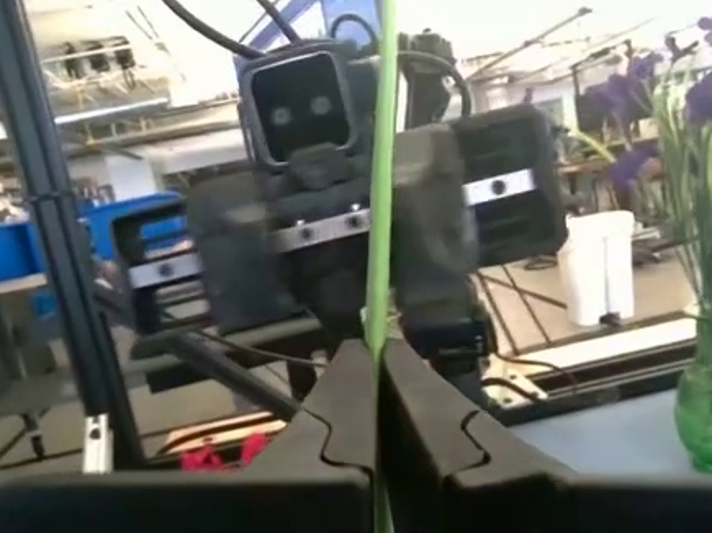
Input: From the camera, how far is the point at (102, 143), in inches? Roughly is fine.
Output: 155 in
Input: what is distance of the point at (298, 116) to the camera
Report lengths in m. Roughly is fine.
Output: 0.23 m
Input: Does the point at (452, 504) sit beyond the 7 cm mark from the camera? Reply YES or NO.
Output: NO
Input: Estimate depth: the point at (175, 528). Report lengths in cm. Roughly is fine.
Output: 3 cm
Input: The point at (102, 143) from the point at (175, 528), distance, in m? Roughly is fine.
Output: 4.48 m
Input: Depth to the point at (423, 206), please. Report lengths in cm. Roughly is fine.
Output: 21 cm
